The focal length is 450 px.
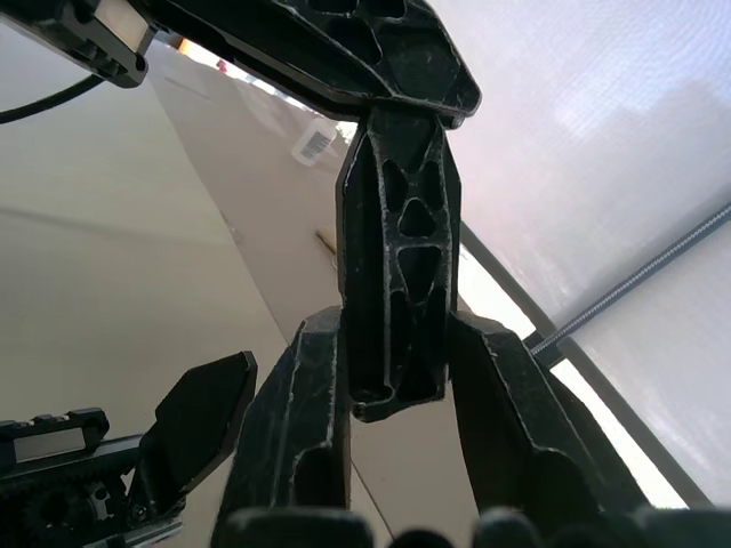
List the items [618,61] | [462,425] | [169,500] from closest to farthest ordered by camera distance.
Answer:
[462,425] < [169,500] < [618,61]

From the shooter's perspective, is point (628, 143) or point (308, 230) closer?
point (308, 230)

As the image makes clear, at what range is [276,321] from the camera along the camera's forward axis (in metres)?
0.355

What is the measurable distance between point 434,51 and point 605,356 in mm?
753

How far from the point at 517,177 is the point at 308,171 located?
0.393m

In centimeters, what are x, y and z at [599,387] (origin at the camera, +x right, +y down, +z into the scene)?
(37.7, 19.3, 72.9)

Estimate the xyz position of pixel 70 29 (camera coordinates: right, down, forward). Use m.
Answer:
(-0.058, -0.047, 0.084)

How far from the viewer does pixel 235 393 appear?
0.125m

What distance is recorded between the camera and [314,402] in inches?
2.50

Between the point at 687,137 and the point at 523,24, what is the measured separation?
1.070ft

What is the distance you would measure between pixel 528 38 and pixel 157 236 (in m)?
0.722

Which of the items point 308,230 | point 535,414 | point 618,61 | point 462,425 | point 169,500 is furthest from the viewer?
point 618,61

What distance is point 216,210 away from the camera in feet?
1.338

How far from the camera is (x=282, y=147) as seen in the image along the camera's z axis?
2.035 ft

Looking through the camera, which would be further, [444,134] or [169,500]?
[169,500]

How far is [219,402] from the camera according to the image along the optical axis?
0.127 metres

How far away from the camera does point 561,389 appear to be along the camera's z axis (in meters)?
0.068

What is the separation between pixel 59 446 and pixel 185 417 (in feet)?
0.133

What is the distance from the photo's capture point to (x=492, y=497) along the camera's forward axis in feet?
0.222

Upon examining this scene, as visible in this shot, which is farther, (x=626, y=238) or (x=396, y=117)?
(x=626, y=238)

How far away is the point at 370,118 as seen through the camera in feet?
0.299

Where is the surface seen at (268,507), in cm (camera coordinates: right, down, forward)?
(-1.2, 2.8, 5.3)
